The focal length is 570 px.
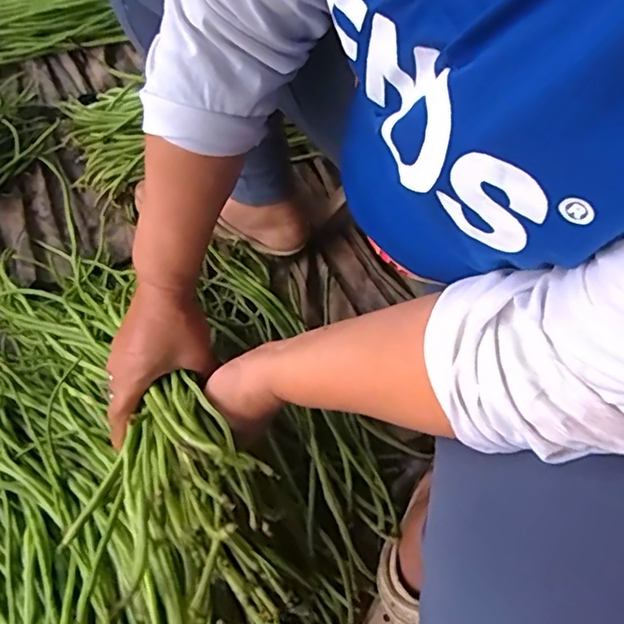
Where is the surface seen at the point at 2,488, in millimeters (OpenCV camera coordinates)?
(-311, 176, 556)

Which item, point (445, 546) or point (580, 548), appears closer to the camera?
point (580, 548)

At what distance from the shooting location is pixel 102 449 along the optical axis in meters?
0.563

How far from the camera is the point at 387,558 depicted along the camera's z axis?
0.583m

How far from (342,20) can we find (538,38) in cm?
12.7

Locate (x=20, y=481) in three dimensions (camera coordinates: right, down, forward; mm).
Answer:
(-294, 169, 557)

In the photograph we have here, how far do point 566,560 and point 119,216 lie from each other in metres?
0.682

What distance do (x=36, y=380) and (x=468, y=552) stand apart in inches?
19.86

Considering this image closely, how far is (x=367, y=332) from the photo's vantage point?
1.251 feet

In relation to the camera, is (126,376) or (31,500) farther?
(31,500)

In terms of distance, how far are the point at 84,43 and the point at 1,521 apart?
2.546 ft

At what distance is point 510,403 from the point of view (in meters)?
0.277

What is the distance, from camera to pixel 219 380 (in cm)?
46.6

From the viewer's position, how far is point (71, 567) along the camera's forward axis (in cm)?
53.5

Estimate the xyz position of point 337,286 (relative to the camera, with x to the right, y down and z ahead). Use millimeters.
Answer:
(32, -36, 761)

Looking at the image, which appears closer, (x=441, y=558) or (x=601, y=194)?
(x=601, y=194)

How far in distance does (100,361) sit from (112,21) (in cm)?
67.1

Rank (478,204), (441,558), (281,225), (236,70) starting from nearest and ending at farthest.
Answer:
(478,204)
(441,558)
(236,70)
(281,225)

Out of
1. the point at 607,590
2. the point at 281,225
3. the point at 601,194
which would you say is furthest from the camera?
the point at 281,225

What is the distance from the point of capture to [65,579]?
1.728ft

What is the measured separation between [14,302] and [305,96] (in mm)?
459

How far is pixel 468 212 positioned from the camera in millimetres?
253

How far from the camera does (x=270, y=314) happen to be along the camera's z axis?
0.722 meters
